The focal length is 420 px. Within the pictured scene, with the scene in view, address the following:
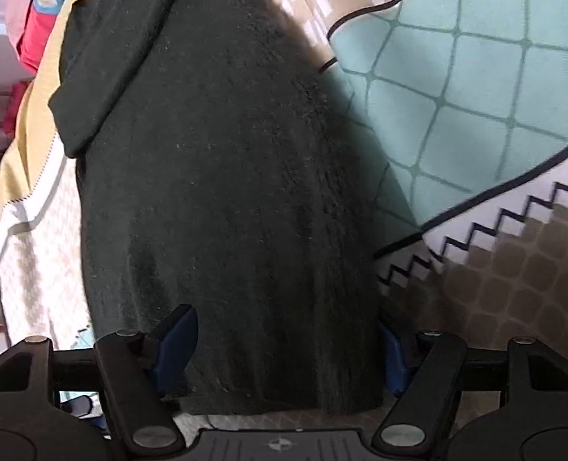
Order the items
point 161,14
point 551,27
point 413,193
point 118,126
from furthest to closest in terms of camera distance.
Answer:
point 118,126
point 161,14
point 413,193
point 551,27

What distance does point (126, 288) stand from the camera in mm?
334

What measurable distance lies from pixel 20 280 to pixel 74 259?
24.7cm

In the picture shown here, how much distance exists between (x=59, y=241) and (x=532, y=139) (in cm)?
70.2

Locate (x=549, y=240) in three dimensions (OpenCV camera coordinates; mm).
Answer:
(78, 4, 108)

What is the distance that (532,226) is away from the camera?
0.367 ft

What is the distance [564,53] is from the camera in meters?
0.10

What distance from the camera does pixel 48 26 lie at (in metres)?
1.01

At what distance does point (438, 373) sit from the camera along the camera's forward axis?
0.08m

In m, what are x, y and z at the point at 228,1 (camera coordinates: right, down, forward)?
(-0.033, -0.136, 0.226)

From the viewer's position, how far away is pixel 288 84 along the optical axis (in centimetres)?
18.3

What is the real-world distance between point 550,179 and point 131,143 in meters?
0.33

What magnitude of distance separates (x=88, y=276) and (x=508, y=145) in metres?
0.44

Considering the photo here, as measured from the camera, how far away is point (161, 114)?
301mm

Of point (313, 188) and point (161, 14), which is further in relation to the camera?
point (161, 14)

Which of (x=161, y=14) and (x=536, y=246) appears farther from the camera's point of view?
(x=161, y=14)

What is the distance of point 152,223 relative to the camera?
297 millimetres

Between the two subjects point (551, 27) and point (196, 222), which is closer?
point (551, 27)

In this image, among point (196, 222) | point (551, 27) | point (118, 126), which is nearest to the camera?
point (551, 27)

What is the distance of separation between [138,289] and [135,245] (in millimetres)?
36

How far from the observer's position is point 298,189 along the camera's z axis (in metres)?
0.18

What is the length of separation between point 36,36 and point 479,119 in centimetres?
132.9

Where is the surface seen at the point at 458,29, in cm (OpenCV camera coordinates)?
(6.1, -6.9, 12.7)
